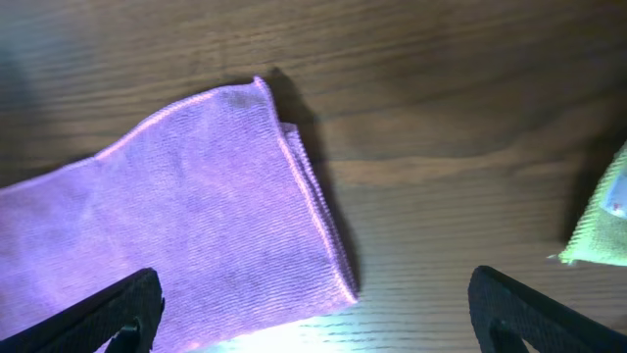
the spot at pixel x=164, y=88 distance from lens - 8.8 inches.
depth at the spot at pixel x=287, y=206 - 7.8 inches.
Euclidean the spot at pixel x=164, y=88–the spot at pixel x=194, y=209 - 3.4 inches.
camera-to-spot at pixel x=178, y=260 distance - 8.8 inches.
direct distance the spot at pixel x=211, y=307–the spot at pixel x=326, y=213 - 4.1 inches.
